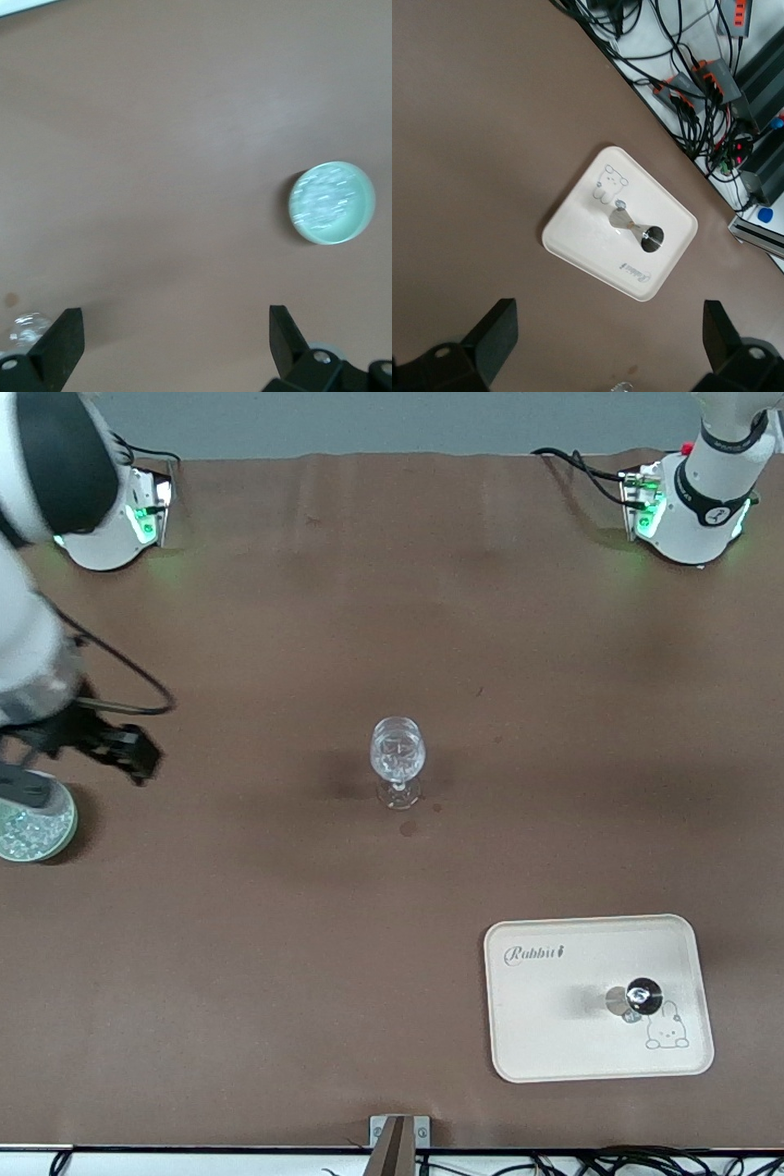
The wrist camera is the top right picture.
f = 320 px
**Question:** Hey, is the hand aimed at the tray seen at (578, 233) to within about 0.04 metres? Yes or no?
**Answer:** No

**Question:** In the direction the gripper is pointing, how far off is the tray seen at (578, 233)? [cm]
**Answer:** Around 40.8 centimetres

